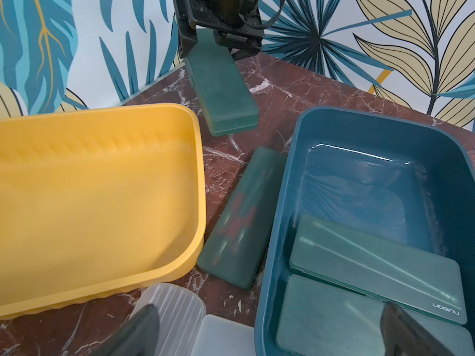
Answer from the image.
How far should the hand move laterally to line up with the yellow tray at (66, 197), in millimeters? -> To line the gripper up with the yellow tray at (66, 197), it needs to move 291 millimeters to the left.
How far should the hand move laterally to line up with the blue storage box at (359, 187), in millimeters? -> To line the gripper up with the blue storage box at (359, 187), it needs to move 148 millimeters to the right.
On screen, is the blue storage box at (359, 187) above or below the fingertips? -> In the photo, the blue storage box at (359, 187) is above the fingertips.
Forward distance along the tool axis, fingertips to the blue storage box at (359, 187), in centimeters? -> The fingertips would come level with the blue storage box at (359, 187) after a forward move of 26.5 centimeters.
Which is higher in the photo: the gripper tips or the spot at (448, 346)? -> The gripper tips are higher in the photo.
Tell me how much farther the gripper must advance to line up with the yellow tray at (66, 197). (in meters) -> For the fingertips to be even with the yellow tray at (66, 197), the arm must advance 0.221 meters.
